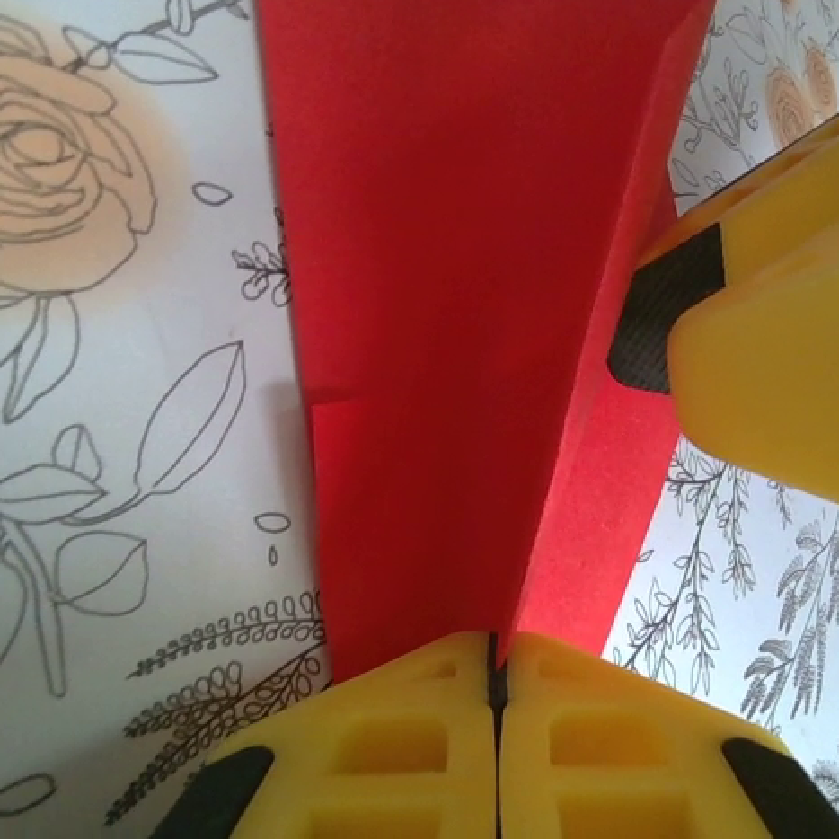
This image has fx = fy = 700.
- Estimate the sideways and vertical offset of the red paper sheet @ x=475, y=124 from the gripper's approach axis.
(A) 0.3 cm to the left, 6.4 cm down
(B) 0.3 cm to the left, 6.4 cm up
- (B) 0.3 cm to the left, 6.4 cm up
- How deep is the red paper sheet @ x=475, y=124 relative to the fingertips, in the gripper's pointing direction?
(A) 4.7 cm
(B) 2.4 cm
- (A) 4.7 cm
